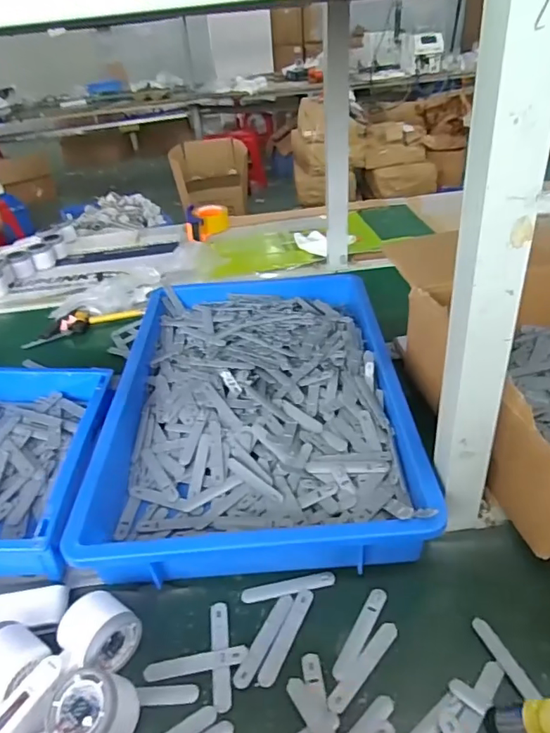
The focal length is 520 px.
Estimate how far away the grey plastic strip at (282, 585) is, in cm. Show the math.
Edge pixels: (241, 598), (335, 577)
Actual size ≈ 10.0 cm
Size in the image = √((335 - 241)² + (598 - 577)²) = 96 px
Depth = focal length × actual size / size in the image = 520 × 10.0 / 96 = 54.2 cm
